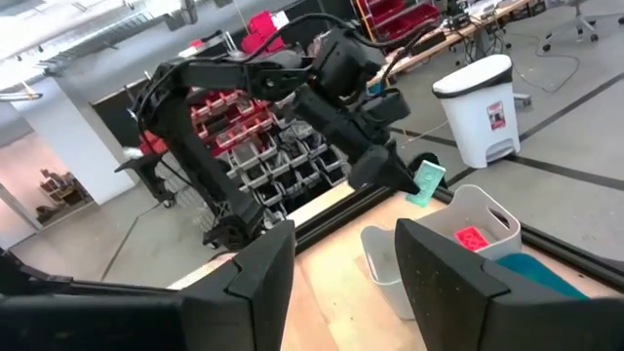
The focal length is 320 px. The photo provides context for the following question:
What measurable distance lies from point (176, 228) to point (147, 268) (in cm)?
66.1

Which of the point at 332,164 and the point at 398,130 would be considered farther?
the point at 398,130

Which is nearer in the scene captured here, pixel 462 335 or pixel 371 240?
pixel 462 335

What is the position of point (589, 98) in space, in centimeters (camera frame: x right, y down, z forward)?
(198.1, -56.3, 223.0)

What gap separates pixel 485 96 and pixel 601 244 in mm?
981

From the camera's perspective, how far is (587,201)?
1496mm

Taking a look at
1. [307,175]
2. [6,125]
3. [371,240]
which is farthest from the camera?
[6,125]

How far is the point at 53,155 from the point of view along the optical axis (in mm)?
4488

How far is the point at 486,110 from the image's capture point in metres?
1.921

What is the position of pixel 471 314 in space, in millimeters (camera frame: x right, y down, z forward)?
(32, 27, 62)

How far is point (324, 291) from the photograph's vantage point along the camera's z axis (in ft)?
1.791

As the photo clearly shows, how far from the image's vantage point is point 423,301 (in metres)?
0.083

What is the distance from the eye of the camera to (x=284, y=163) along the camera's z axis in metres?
2.303

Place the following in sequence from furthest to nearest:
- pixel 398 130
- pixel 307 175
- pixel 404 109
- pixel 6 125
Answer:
pixel 6 125 → pixel 398 130 → pixel 307 175 → pixel 404 109

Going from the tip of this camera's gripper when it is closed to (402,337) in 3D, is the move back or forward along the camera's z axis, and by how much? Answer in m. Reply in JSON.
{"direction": "forward", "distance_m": 0.298}

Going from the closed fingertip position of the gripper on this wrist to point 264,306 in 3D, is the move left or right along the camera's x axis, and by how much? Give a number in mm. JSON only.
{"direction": "left", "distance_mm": 21}

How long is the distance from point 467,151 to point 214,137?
175.6 centimetres

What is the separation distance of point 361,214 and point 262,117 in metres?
1.665

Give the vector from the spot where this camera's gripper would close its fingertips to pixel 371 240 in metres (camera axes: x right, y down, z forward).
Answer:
(0.085, 0.084, 0.401)

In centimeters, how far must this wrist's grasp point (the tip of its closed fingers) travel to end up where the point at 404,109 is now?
33.9

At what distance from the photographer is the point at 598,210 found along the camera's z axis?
4.684 feet

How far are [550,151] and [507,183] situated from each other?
378 millimetres

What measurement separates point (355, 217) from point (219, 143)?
1.729m

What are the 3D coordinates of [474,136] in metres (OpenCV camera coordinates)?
(1.032, -0.265, 2.004)

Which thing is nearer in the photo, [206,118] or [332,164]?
[206,118]

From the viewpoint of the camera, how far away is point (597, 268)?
0.359 m

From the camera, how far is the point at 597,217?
1.397 metres
